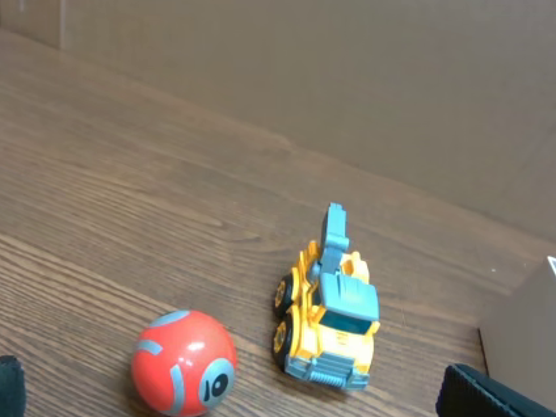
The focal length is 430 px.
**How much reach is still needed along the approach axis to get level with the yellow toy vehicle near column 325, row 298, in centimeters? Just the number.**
15

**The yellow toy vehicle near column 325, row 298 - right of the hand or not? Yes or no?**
Yes

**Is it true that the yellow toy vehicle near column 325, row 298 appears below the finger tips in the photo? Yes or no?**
No

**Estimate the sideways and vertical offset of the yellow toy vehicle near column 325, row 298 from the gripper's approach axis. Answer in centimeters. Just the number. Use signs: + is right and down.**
6, 9

